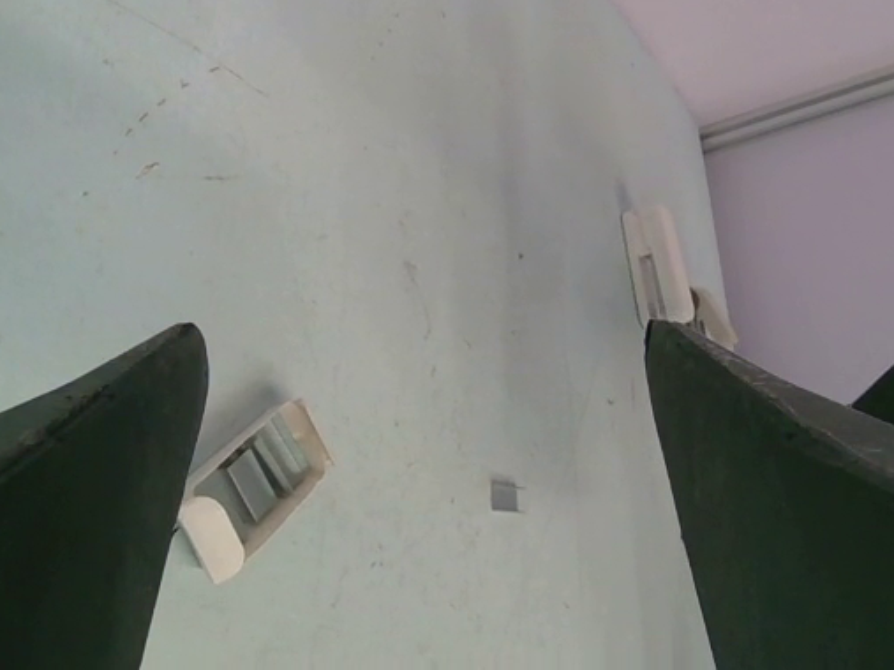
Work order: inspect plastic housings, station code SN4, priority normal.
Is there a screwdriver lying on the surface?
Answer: No, there's no screwdriver in view.
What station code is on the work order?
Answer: The station code is SN4.
How wide is the small white rectangular box seen at (256, 480) where the fingers would close on it?
Answer: 0.033 meters
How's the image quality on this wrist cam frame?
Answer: Soft and slightly blurry, low contrast.
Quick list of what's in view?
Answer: Two off-white plastic parts, small grey square piece, scuffed pale surface, dark gripper fingers.
